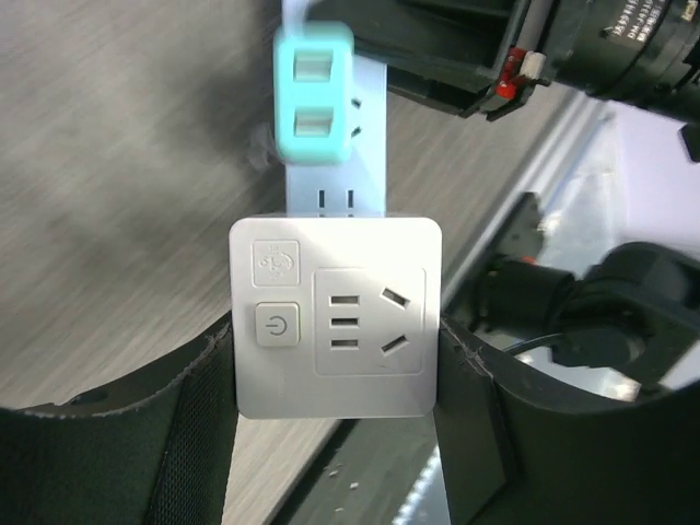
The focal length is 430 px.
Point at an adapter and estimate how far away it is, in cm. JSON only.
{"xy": [336, 294], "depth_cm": 12.0}
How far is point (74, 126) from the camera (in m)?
0.15
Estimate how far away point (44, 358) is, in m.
0.16
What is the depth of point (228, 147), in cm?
19.2
